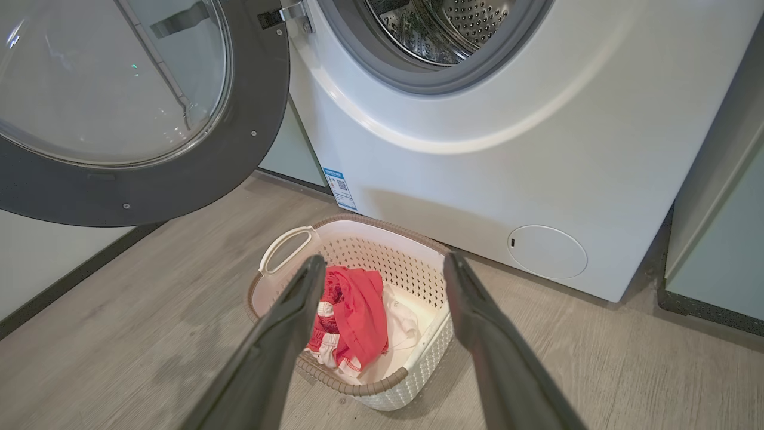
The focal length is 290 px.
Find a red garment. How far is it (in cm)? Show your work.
Location: (348, 338)
Opposite edges: (342, 369), (366, 270)
Span in pixels = sqrt((366 - 342)^2 + (369 - 270)^2) = 102 px
True span: about 14.4 cm
Distance from the camera = focal length * true span / span in pixels = 290 * 14.4 / 102 = 40.9 cm
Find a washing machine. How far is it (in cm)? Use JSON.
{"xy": [508, 115], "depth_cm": 34.8}
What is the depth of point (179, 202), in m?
0.43
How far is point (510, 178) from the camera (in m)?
0.38
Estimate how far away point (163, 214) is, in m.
0.42
